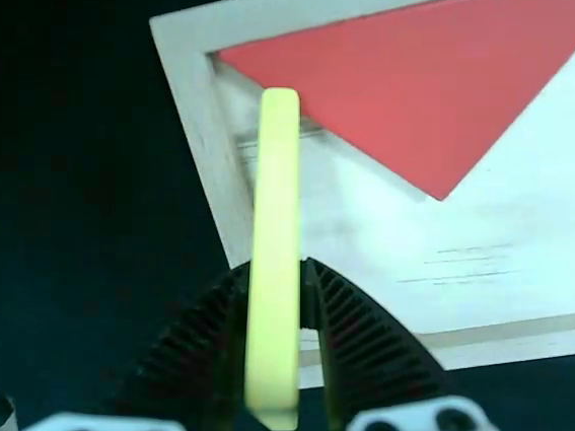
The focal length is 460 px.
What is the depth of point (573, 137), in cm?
13.1
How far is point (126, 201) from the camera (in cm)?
13.9
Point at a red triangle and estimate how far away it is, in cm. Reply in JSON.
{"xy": [432, 87], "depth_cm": 12.0}
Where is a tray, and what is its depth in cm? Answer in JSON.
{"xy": [202, 119], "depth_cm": 12.5}
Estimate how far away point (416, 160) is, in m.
0.129
